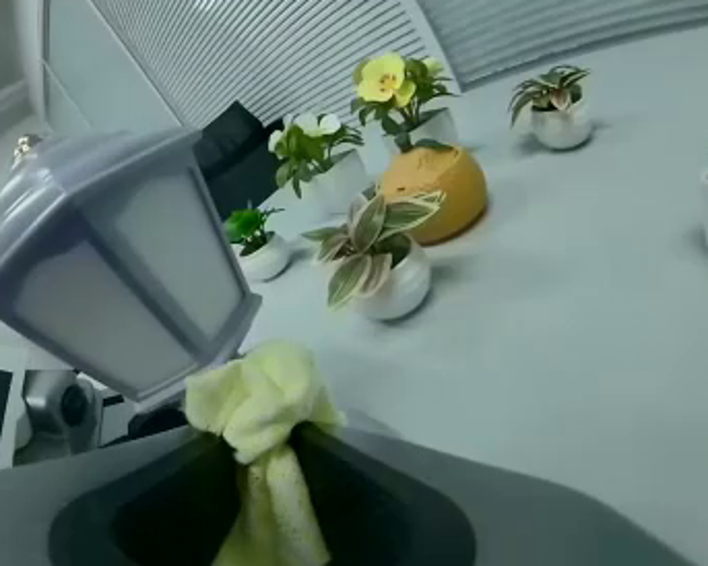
Seen from the camera, the bunched yellow cloth located at column 263, row 465 lies at a depth of 9.3 centimeters.
Between the surface at column 232, row 201 and the surface at column 488, row 310, the lens is nearest to the surface at column 488, row 310.
The distance of the bunched yellow cloth located at column 263, row 465 from the surface at column 488, row 310 is about 16.3 centimeters.
The picture puts the surface at column 314, row 96 at a depth of 84.9 centimeters.
